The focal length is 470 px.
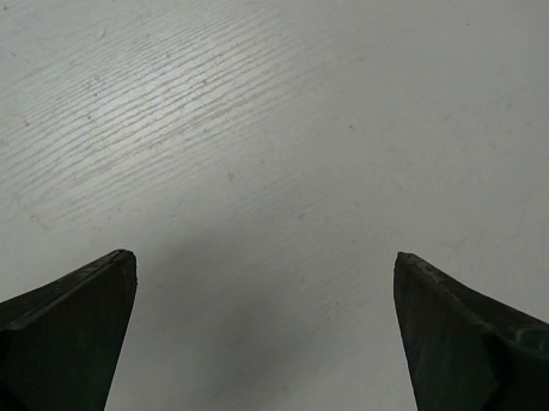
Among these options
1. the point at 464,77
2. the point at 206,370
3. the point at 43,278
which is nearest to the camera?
the point at 43,278

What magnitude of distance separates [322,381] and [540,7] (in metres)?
0.32

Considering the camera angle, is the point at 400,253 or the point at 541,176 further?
the point at 541,176

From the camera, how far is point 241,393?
319 mm

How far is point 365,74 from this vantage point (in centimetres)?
32.4

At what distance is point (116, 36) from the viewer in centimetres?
28.8

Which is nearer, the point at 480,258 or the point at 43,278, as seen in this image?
the point at 43,278

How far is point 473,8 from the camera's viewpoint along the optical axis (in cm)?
33.9

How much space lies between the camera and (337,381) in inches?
13.15

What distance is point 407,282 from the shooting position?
13.2 cm

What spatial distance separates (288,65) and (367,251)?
0.458 ft

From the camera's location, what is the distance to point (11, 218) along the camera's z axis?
0.923ft

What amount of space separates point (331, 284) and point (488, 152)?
0.508 ft

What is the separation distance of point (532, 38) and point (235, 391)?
0.34 m

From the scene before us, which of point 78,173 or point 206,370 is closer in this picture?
point 78,173

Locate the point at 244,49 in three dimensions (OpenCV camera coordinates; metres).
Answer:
(-0.019, -0.101, 0.305)

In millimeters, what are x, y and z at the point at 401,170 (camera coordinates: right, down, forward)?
(91, -25, 334)

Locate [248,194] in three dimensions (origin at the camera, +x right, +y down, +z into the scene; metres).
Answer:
(-0.017, -0.007, 0.312)

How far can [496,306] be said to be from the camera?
0.09 m

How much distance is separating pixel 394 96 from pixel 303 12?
0.278ft

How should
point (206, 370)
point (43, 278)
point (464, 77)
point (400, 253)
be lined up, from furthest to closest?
point (464, 77) > point (206, 370) > point (43, 278) > point (400, 253)

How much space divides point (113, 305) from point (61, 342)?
31 mm

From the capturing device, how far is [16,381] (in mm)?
84
